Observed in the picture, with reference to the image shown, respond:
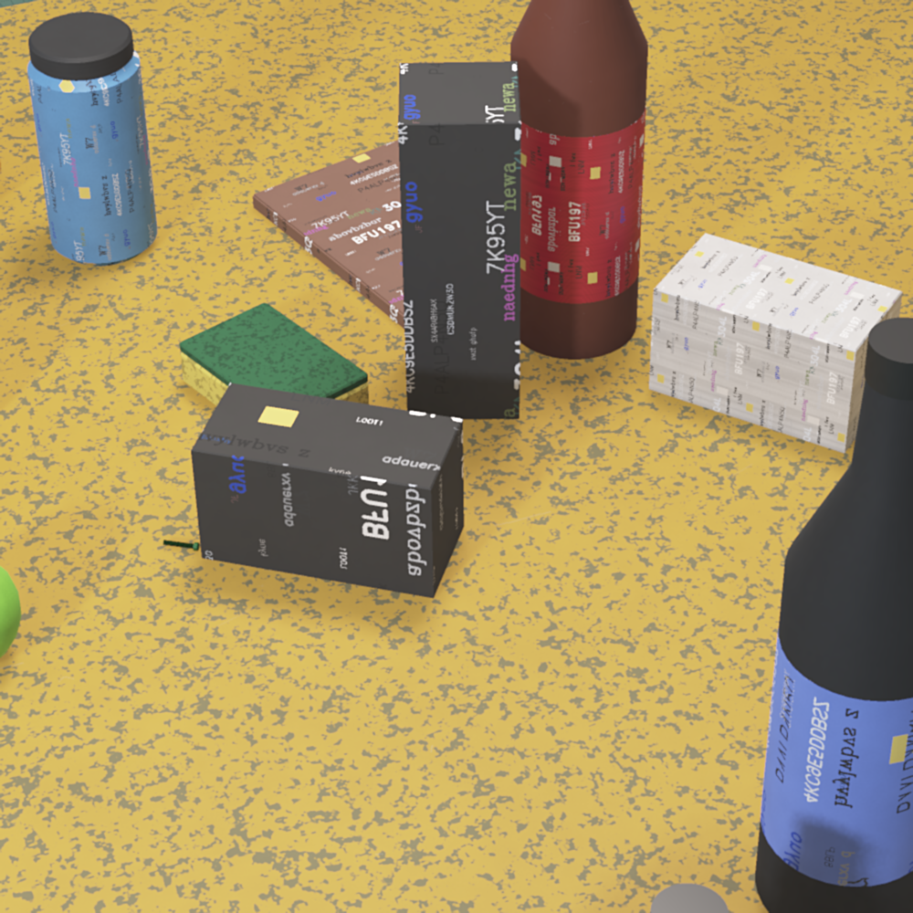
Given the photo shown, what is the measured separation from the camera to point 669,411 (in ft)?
4.475

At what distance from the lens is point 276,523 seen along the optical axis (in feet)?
4.058

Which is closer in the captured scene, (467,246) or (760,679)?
(760,679)

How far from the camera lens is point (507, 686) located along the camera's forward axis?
1.188 m

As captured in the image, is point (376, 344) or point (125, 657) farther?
point (376, 344)

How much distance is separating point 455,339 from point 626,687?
0.242m

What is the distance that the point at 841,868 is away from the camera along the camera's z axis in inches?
40.33

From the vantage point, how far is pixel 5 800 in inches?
44.54

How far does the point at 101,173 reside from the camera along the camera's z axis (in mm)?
1442

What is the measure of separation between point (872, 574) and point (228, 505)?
41.3cm

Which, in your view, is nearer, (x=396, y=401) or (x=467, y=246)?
(x=467, y=246)

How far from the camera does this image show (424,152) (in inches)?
49.24

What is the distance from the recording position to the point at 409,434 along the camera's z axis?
1230mm

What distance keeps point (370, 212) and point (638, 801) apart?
0.521 metres

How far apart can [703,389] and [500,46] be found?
44.3 cm

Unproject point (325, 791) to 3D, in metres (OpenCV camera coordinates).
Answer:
(-0.062, 0.158, 1.133)

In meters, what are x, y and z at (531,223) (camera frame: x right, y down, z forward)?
(0.043, -0.132, 1.358)
